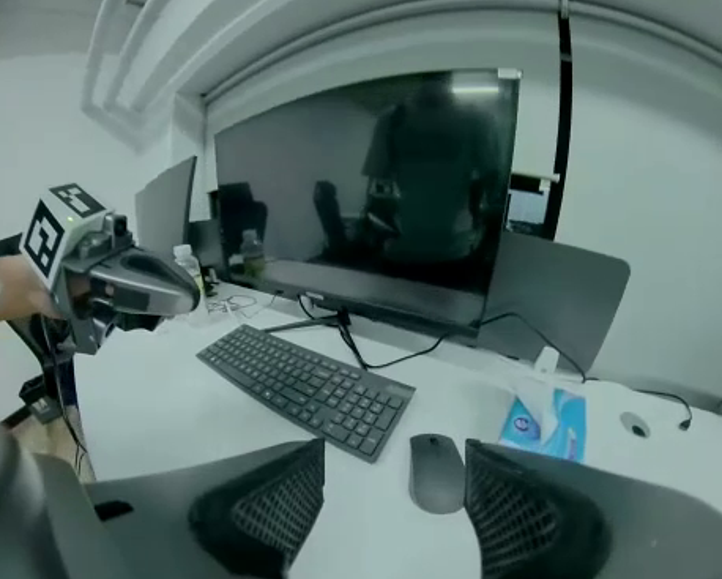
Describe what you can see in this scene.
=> A white desk against a pale wall holds a large dark monitor, with a keyboard, a mouse and a blue pack of tissues in front of it. Gripper jaws reach in from the bottom edge, and at the left another handheld gripper device with black-and-white square markers is visible near someone's arm. More screens and a clear bottle with a white cap stand towards the left.
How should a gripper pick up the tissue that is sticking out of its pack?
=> Pinch the exposed tissue lightly and pull it slowly upwards, so that it doesn't tear or drag the pack along.
Now determine: the point at x=525, y=354 or the point at x=481, y=316, which is farther from the camera? Answer in a sentence.
=> The point at x=525, y=354 is further.
Estimate the camera's range to the point at x=443, y=142. Answer in a sentence.
=> The depth is 0.270 meters.
In terms of distance to the camera, which is greater: the point at x=344, y=111 or the point at x=338, y=469? Answer in a sentence.
=> That's the point at x=344, y=111.
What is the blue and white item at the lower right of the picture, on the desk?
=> It is a soft pack of tissues with one tissue sticking out of the top.
How far into the scene is the mouse at x=435, y=474, counting from the camera? Tell me briefly.
=> Approximately 0.194 meters.
